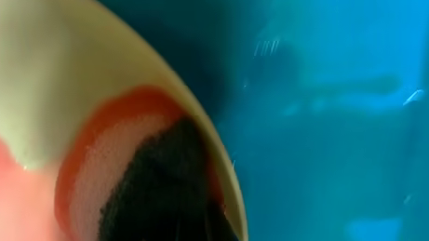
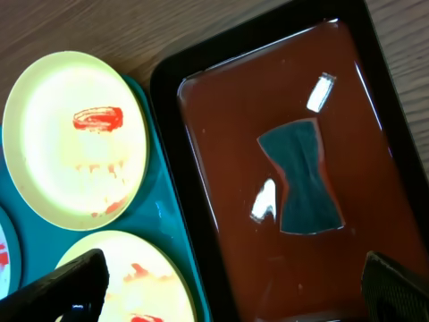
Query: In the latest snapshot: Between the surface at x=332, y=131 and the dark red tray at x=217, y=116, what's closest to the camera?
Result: That's the surface at x=332, y=131.
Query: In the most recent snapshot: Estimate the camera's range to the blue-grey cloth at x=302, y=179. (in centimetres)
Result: That's 22.9 cm.
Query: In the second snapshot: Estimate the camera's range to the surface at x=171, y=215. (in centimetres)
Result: The surface at x=171, y=215 sits about 29.9 cm away.
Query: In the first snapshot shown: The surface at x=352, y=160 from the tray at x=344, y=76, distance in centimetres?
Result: Straight line: 3.2 cm.
